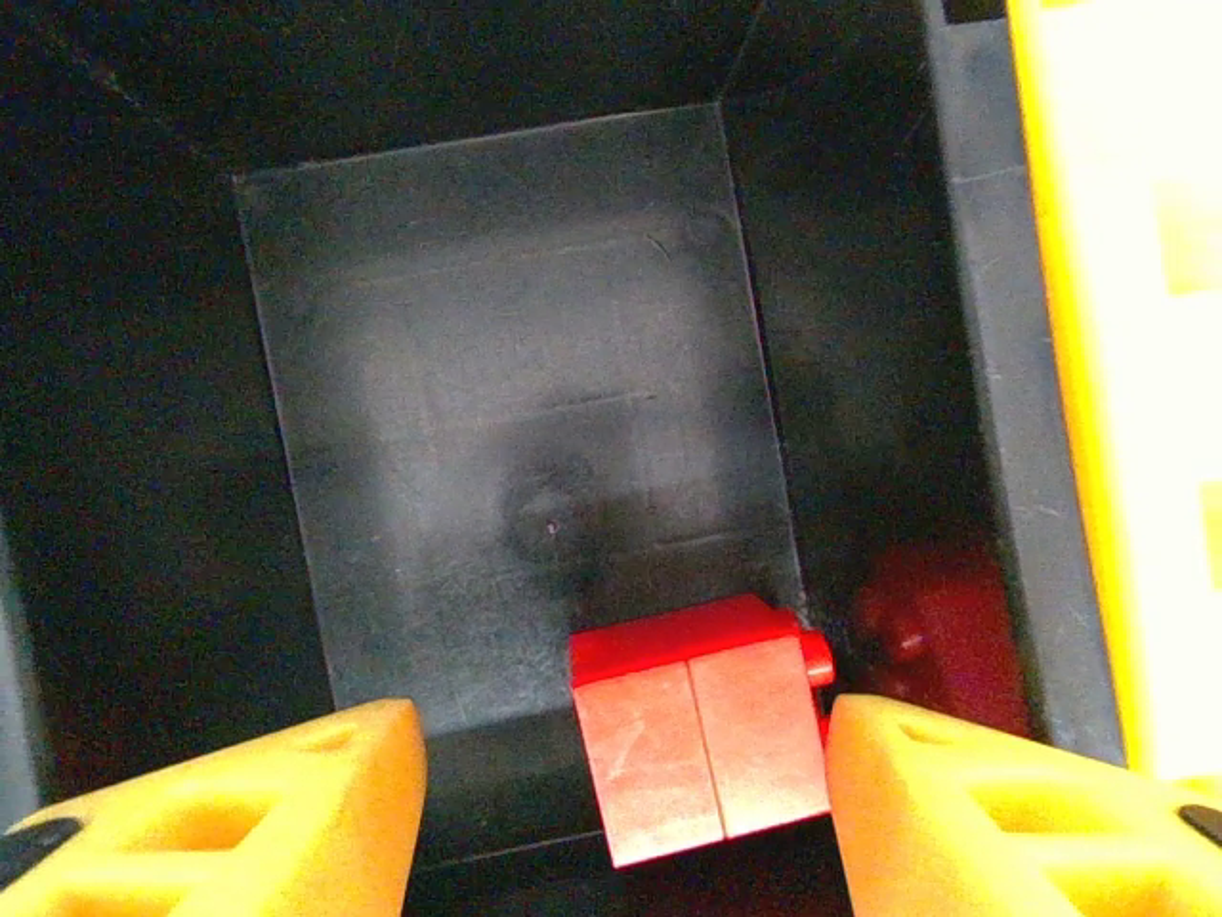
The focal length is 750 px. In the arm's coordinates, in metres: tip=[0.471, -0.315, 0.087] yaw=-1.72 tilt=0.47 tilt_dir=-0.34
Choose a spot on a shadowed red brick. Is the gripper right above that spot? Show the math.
Shadowed red brick: pixel (699, 734)
Where the gripper would land: (607, 672)
Gap right in the picture ~ 0.015 m
Gap up in the picture ~ -0.011 m
Picture right, in the arm's axes = (cos(yaw), sin(yaw)) = (cos(-1.72), sin(-1.72)) = (-0.149, -0.989)
Picture up, in the arm's axes = (-sin(yaw), cos(yaw)) = (0.989, -0.149)
Move = gap right * picture right + gap up * picture up = 0.015 * (-0.149, -0.989) + (-0.011) * (0.989, -0.149) = (-0.013, -0.013) m
New position = tip + move = (0.471, -0.315) + (-0.013, -0.013) = (0.458, -0.328) m
Distance to move = sqrt((-0.013)**2 + (-0.013)**2) = 0.018 m
Lined up (within 0.02 m)? 0.018 < 0.02, so yes
